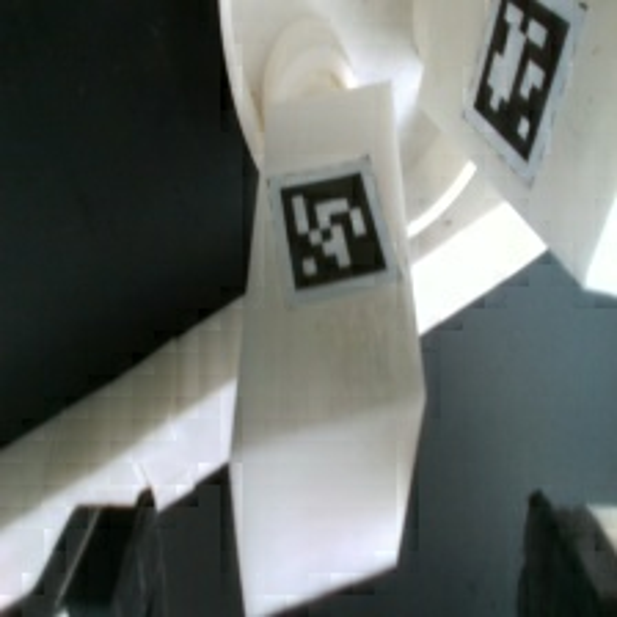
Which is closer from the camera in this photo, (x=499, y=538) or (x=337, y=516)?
(x=337, y=516)

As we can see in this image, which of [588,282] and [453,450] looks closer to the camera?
[588,282]

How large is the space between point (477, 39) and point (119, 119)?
0.393 feet

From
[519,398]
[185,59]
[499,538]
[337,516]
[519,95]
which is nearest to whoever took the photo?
[337,516]

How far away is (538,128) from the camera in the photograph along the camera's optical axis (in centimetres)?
10.9

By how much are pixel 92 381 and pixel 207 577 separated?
90mm

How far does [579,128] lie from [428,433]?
0.500ft

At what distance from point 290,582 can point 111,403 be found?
11.6 centimetres

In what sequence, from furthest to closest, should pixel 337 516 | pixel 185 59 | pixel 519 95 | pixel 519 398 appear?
pixel 519 398 > pixel 185 59 > pixel 519 95 > pixel 337 516

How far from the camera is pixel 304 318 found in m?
0.086

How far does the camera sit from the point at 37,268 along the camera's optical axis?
16.5 centimetres

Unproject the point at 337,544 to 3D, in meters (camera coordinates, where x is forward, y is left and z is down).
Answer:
(0.090, -0.005, 0.028)

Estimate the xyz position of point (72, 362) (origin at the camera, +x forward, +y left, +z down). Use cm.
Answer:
(18.0, 9.9, 1.4)

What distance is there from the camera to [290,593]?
9.5 centimetres

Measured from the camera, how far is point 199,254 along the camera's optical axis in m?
0.178

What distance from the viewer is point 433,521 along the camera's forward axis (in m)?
0.264

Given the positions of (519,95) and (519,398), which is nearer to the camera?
(519,95)

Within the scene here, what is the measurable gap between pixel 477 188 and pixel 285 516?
4.89 inches

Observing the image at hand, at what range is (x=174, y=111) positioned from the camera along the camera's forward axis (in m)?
0.158

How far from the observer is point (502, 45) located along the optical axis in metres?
0.118

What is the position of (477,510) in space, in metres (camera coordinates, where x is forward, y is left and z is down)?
(0.269, -0.102, 0.072)

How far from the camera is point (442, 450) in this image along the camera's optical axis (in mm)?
246
